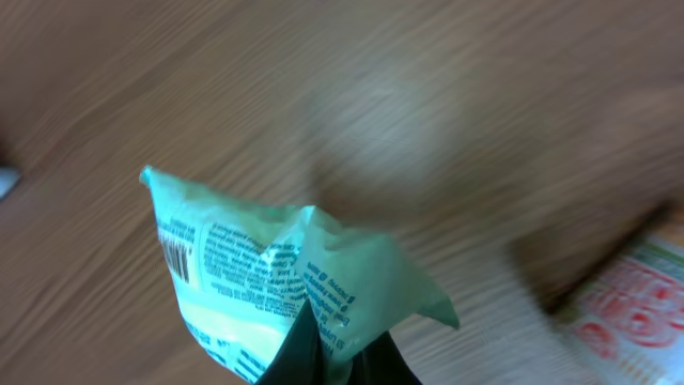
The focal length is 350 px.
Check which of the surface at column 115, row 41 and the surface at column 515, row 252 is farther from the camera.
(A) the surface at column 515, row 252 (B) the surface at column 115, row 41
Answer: B
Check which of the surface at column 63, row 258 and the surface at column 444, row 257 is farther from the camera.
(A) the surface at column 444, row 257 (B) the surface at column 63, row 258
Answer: B
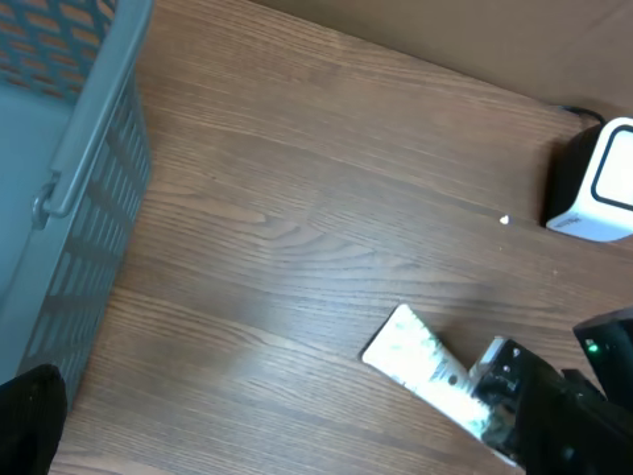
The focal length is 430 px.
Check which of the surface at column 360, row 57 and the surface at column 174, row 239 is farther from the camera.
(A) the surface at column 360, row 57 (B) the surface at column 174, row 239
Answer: A
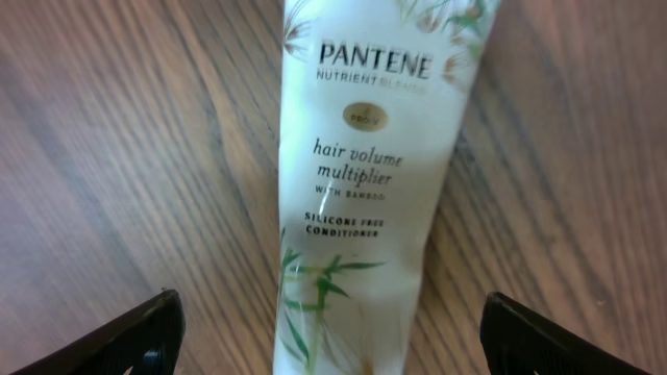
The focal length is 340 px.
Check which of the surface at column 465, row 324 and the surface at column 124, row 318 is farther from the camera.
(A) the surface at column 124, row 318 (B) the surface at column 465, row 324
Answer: B
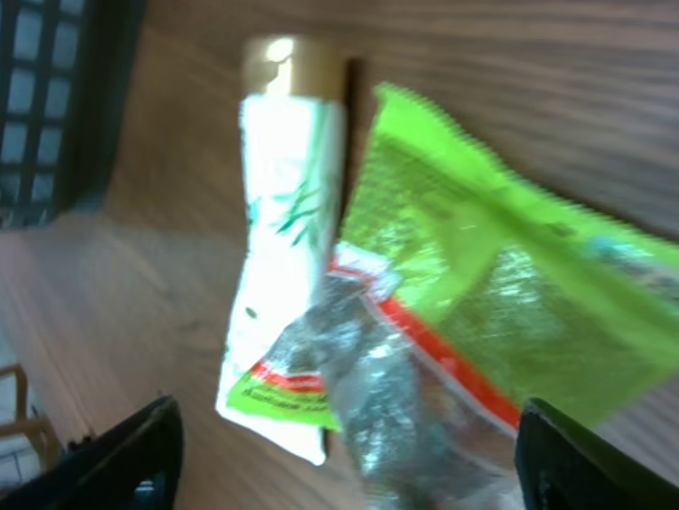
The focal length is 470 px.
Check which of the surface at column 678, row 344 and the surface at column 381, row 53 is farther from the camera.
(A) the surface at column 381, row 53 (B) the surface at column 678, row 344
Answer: A
